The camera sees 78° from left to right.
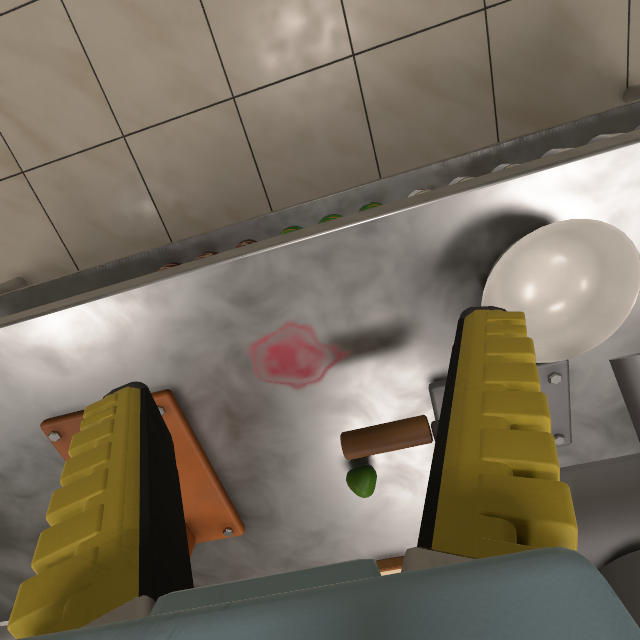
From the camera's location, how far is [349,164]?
100.8cm

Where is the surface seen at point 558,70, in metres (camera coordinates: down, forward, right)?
(-0.582, 0.912, 0.556)

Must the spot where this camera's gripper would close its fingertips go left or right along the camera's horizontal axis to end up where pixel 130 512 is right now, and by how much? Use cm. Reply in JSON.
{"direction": "left", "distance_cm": 3.4}

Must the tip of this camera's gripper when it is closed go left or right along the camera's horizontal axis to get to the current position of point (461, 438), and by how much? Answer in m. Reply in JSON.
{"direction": "right", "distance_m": 0.032}

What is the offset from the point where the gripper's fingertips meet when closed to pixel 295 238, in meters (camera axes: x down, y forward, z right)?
(-0.086, 0.170, -0.015)

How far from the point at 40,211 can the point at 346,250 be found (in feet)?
3.705

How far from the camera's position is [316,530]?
0.447 meters

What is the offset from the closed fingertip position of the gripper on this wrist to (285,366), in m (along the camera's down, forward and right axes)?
(0.021, 0.217, -0.027)

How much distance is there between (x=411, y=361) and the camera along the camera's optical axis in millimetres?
351

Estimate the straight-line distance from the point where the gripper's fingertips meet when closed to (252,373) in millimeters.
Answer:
230

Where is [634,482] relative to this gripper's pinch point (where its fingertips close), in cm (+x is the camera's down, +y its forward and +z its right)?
(5.8, 5.2, 15.8)

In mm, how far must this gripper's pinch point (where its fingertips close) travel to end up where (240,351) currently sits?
222

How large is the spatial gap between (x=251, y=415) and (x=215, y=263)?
0.503ft

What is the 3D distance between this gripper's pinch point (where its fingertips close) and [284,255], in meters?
0.190

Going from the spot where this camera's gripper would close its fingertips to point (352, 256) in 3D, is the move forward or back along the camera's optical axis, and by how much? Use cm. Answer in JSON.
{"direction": "forward", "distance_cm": 17.3}

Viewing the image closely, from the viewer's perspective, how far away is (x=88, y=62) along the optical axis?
92.8 cm

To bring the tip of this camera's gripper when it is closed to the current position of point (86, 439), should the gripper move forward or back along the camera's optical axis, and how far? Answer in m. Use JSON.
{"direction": "back", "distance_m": 0.032}

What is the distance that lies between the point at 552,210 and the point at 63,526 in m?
0.335

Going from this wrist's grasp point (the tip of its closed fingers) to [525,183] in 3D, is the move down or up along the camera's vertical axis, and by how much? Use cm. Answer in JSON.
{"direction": "up", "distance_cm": 12.1}

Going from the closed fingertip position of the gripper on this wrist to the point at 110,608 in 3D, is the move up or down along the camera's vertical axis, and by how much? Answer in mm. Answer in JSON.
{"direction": "down", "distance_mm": 24}
